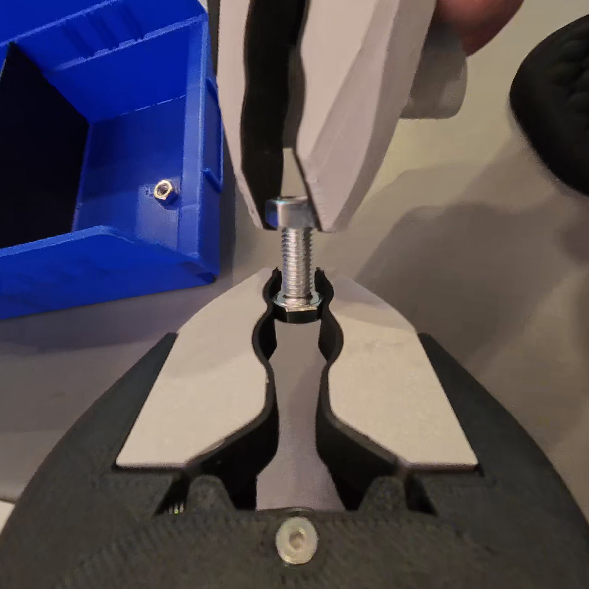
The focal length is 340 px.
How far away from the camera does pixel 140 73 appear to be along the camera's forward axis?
293 mm

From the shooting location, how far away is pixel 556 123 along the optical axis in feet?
0.636

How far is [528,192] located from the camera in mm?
203

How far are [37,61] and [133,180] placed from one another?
4.46 inches

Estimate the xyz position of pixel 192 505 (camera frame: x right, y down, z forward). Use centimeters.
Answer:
(-1.6, 3.4, 5.5)

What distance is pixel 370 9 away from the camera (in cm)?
6.9

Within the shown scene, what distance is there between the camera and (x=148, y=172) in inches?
11.58

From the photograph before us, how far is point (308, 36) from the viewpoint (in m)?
0.083

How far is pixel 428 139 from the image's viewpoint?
0.233 m

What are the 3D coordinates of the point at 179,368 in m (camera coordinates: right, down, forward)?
(-0.027, 0.018, 0.082)

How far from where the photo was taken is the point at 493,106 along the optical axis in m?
0.227

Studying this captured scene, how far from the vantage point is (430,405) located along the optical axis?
0.238ft

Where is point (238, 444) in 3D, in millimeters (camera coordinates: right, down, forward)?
(-11, 29, 66)

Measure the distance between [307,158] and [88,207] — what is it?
0.284 metres
